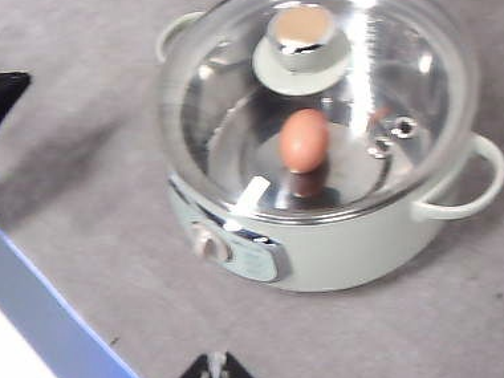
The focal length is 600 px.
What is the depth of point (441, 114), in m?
0.441
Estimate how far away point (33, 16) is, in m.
0.754
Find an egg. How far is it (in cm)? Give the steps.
Position in the image: (304, 135)
Edge pixels: (303, 109), (303, 173)
Size in pixels = 173 - 109 = 64 px
True size: about 5.4 cm
Distance from the camera = focal length * true size / size in pixels = 600 * 5.4 / 64 = 50.6 cm
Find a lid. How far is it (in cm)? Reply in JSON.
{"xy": [230, 76], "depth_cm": 53.5}
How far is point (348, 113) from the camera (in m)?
0.547
